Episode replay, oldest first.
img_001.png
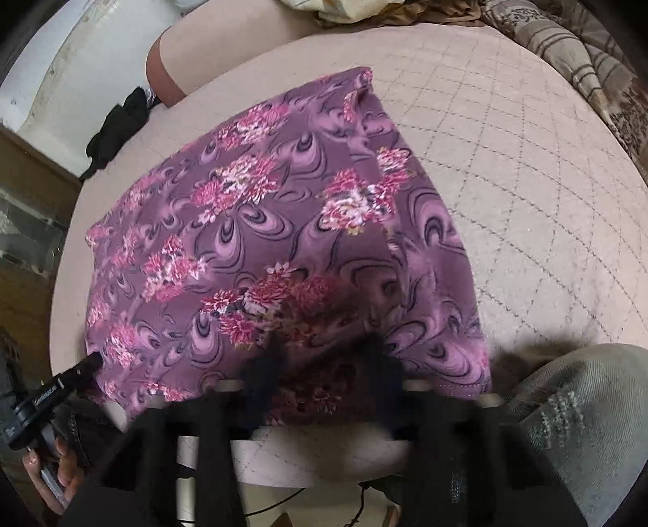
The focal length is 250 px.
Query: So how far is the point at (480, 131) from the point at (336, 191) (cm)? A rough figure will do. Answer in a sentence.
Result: Between the point at (480, 131) and the point at (336, 191), the distance is 13 centimeters.
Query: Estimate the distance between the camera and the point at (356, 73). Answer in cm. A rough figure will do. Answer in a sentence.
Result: Looking through the camera, the point at (356, 73) is about 17 centimeters away.
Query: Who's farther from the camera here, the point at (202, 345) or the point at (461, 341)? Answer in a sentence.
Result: Of the point at (202, 345) and the point at (461, 341), the one sitting further away is the point at (202, 345).
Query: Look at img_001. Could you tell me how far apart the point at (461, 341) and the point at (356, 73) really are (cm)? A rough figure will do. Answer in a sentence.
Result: Taking depth into account, the point at (461, 341) and the point at (356, 73) are 22 centimeters apart.
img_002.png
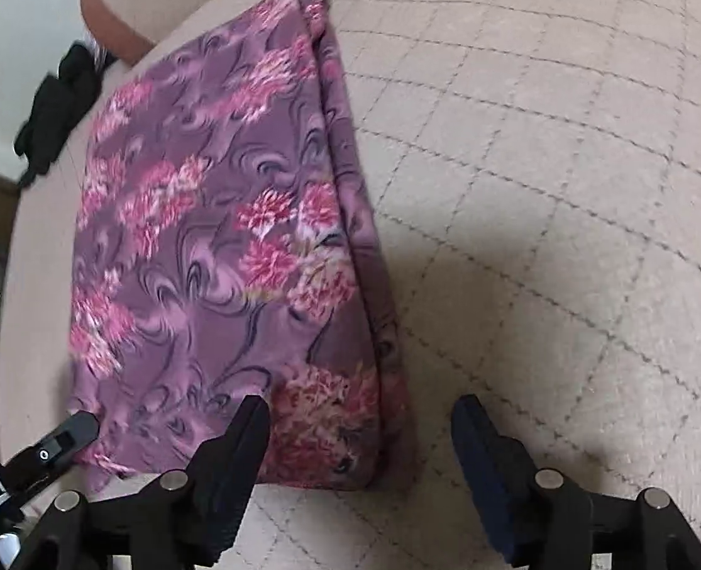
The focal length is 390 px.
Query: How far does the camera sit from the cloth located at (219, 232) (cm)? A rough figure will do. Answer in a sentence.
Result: In camera coordinates, the cloth located at (219, 232) has a depth of 15 centimeters.
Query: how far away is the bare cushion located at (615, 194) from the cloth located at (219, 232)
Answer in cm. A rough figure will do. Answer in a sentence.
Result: From the cloth located at (219, 232) to the bare cushion located at (615, 194) it is 15 centimeters.
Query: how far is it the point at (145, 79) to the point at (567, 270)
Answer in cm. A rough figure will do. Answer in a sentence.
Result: A string stretched from the point at (145, 79) to the point at (567, 270) would measure 29 centimeters.
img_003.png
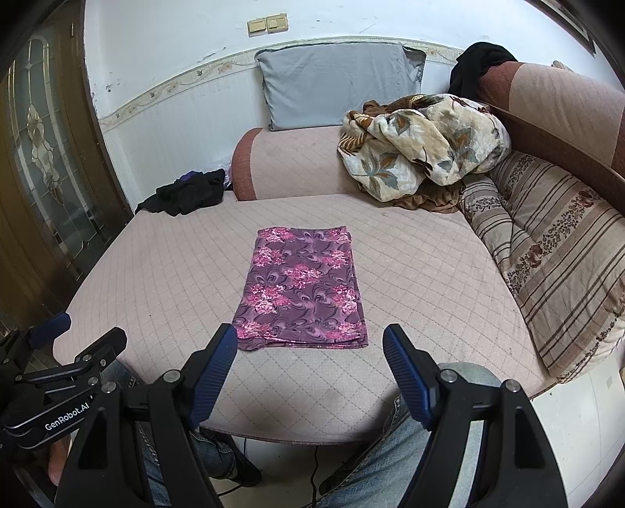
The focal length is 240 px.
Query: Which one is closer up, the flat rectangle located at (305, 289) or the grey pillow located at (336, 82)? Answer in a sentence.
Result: From the camera's viewpoint, the closer of the flat rectangle located at (305, 289) and the grey pillow located at (336, 82) is the flat rectangle.
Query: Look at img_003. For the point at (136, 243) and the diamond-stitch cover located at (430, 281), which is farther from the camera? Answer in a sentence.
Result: Looking at the point at (136, 243) and the diamond-stitch cover located at (430, 281), the one further back is the point at (136, 243).
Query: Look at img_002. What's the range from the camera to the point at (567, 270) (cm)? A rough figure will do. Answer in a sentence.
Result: The depth of the point at (567, 270) is 11 centimeters.
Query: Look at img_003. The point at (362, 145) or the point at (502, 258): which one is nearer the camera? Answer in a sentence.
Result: Out of the point at (362, 145) and the point at (502, 258), closest to the camera is the point at (502, 258).
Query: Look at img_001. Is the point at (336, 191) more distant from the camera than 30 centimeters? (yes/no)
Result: no
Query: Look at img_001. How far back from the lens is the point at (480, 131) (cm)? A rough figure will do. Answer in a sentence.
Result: From the lens, the point at (480, 131) is about 14 centimeters away.
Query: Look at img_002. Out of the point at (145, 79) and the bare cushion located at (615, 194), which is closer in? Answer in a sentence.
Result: Between the point at (145, 79) and the bare cushion located at (615, 194), the one that comes first in depth is the bare cushion located at (615, 194).
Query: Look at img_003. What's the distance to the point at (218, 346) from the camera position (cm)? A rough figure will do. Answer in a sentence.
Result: From where the picture was taken, the point at (218, 346) is about 10 centimeters away.
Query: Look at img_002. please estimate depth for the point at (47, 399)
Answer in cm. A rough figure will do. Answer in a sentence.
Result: Relative to the camera, the point at (47, 399) sits at a depth of 30 centimeters.
